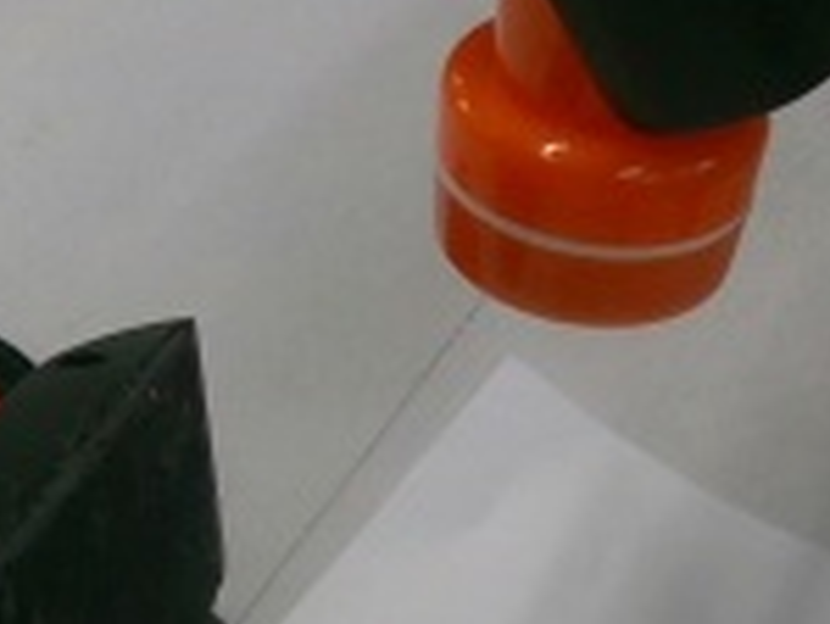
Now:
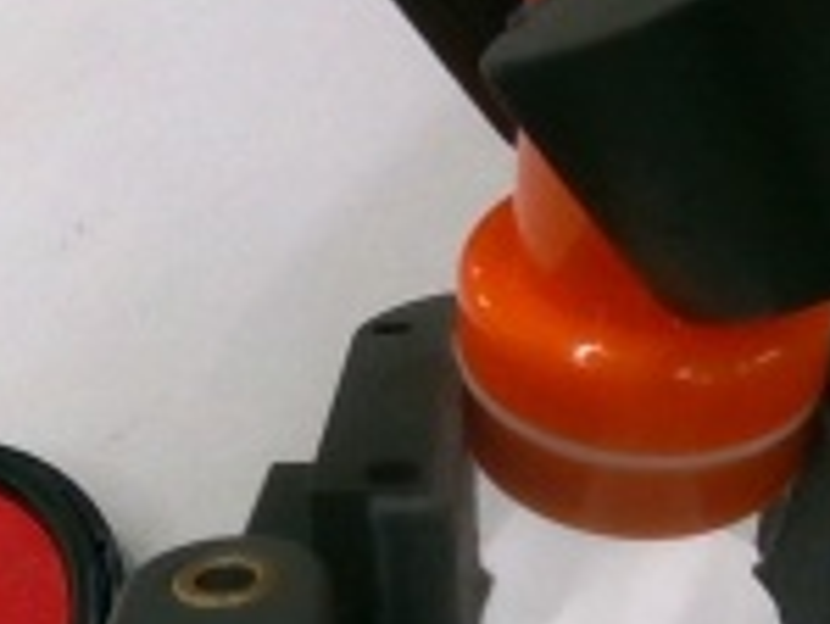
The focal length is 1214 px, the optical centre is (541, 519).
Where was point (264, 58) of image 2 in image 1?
out of view
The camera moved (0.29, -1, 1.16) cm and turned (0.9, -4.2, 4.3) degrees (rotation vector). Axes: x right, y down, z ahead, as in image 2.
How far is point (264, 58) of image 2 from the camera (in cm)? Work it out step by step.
Same point in image 1: out of view, so can't triangulate
Depth ~ 22.7 cm
